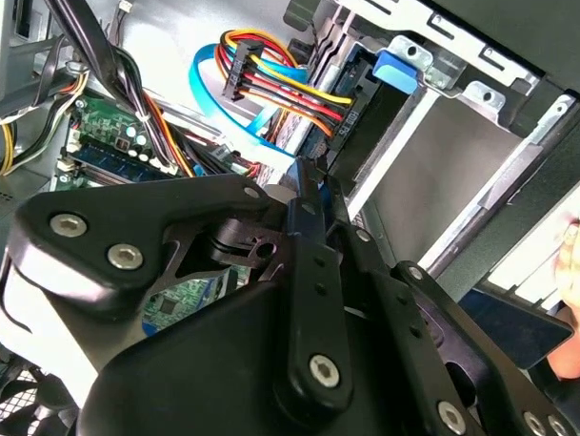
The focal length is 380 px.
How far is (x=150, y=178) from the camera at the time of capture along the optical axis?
304mm

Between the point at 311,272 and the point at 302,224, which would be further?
the point at 302,224

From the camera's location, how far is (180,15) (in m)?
0.274

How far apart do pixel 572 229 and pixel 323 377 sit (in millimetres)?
402

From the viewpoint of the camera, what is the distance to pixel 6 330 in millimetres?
77

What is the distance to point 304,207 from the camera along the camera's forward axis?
117 millimetres

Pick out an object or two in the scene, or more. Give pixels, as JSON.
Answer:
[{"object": "flat blue cable", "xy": [199, 83]}]

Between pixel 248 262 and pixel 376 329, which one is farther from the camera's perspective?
pixel 248 262

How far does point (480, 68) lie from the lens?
13.2cm

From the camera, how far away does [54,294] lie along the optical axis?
0.221 feet

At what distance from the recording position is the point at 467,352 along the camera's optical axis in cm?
9.8

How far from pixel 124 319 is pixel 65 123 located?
29.5cm

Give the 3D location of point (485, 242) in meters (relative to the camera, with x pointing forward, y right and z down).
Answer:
(0.164, 0.085, 0.011)

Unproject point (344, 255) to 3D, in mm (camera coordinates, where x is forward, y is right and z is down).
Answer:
(117, 17, 11)

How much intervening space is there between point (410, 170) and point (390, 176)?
33 millimetres

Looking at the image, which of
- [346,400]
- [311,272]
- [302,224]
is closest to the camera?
[346,400]

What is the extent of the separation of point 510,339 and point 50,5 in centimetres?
50.8

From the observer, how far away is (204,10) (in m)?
0.272
